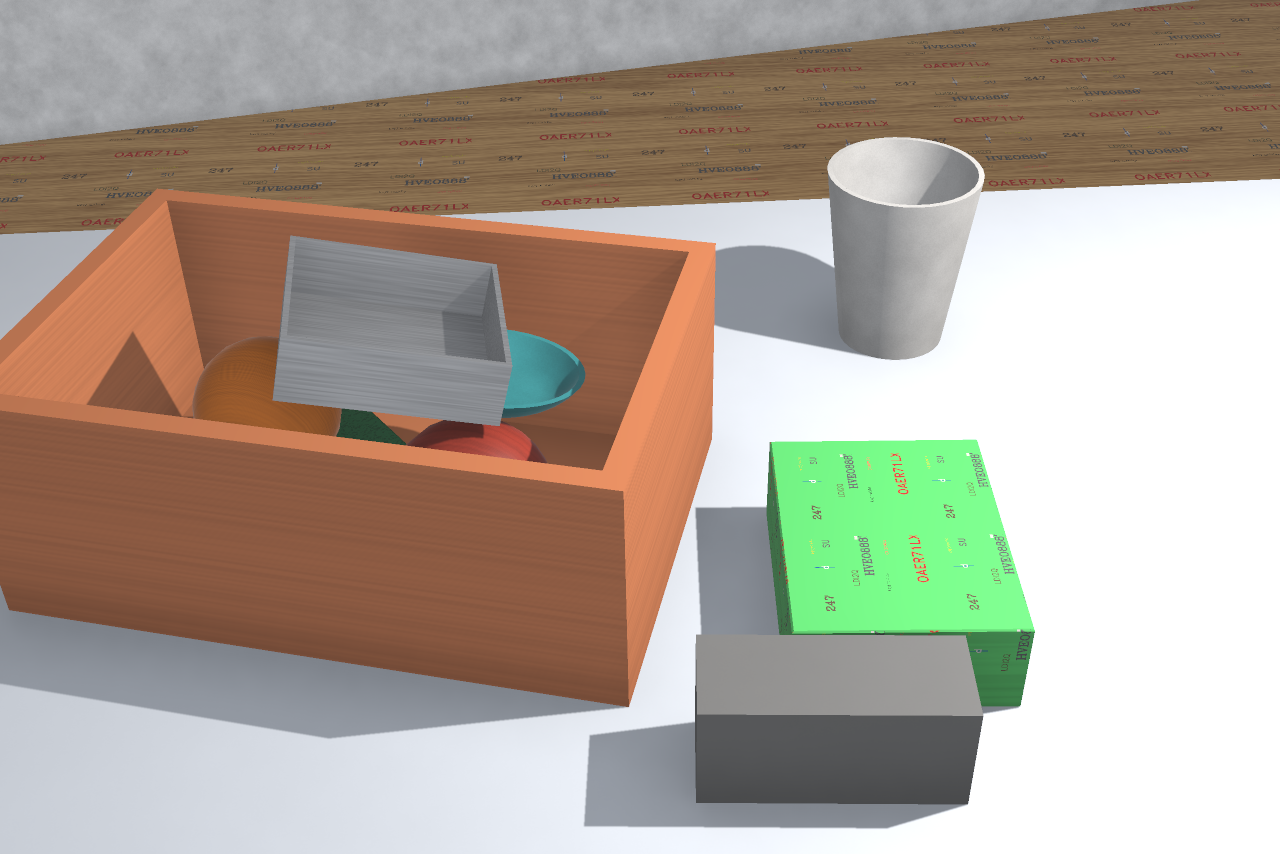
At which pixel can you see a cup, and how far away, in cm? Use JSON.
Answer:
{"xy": [899, 242], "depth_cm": 81.7}

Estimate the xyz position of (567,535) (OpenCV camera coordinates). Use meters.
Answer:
(-0.029, 0.044, 0.606)

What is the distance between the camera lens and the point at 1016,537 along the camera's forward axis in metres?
0.744

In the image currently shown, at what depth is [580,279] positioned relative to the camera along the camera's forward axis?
0.759 meters

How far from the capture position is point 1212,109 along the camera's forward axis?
3.206m

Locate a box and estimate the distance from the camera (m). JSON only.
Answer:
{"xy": [898, 550], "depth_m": 0.667}

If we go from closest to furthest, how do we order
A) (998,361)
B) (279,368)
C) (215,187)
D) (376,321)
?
(279,368)
(376,321)
(998,361)
(215,187)

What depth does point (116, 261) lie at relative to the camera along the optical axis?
2.450 ft

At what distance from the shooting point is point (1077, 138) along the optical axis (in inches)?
122.08

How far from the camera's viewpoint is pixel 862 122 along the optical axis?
3176 mm

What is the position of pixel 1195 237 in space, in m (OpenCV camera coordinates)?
(0.362, -0.124, 0.985)

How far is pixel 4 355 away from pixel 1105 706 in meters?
0.507

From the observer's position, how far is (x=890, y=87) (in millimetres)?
3320

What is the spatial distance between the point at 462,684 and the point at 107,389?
0.244 m

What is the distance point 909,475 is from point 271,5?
8.950ft

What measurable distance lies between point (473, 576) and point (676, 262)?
201 mm

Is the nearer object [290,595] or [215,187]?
[290,595]

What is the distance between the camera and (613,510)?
0.592 meters
